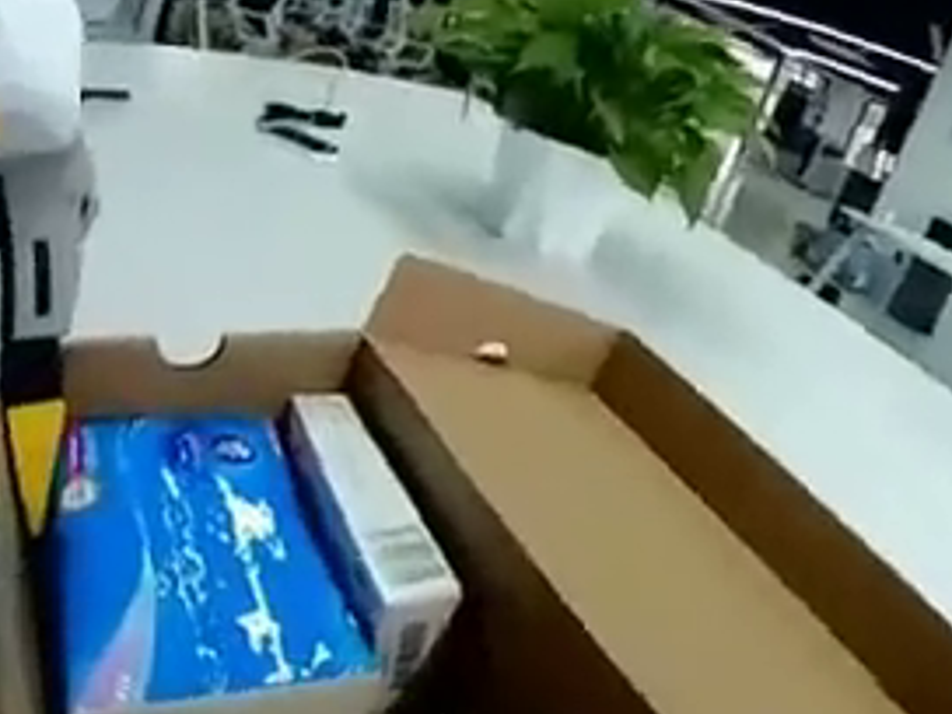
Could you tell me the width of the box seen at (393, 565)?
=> 3cm
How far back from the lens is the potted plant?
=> 68cm
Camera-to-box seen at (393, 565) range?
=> 23cm
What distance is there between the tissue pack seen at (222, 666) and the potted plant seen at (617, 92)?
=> 65cm
